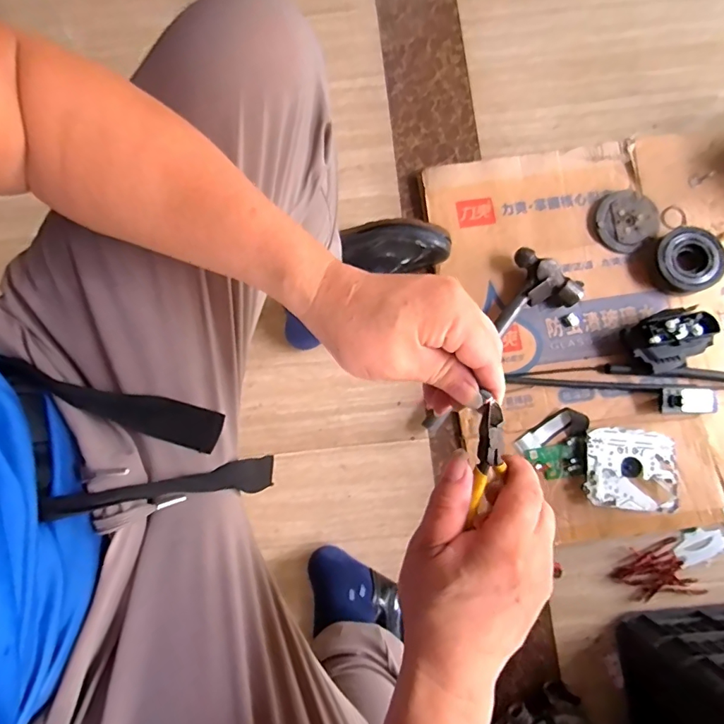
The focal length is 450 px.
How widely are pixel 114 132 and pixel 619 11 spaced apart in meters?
1.010

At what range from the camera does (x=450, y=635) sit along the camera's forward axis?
0.800 ft

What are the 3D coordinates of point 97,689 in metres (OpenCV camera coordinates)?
(-0.191, 0.236, 0.328)

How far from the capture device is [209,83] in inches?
12.73

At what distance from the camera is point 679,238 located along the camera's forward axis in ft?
2.376

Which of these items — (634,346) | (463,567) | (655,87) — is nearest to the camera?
(463,567)

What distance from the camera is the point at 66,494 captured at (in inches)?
12.24

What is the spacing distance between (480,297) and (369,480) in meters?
0.345

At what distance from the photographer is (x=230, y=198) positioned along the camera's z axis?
26.5 centimetres

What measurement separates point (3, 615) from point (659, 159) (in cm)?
100.4

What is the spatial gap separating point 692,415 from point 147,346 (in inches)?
30.18

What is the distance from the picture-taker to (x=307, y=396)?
75.4cm

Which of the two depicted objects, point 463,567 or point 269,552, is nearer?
point 463,567

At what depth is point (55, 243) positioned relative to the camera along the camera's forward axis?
14.16 inches

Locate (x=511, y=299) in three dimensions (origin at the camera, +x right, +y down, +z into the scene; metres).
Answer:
(0.241, -0.101, 0.733)

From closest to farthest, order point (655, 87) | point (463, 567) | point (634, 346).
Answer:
point (463, 567) < point (634, 346) < point (655, 87)

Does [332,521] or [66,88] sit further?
[332,521]

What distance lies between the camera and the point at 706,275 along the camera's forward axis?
0.710 meters

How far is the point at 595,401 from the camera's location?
2.341ft

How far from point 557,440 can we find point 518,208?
1.281ft

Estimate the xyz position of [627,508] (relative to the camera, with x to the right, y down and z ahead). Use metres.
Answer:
(0.385, 0.212, 0.659)

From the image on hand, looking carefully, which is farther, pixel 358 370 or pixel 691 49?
pixel 691 49

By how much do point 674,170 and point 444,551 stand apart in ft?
2.744
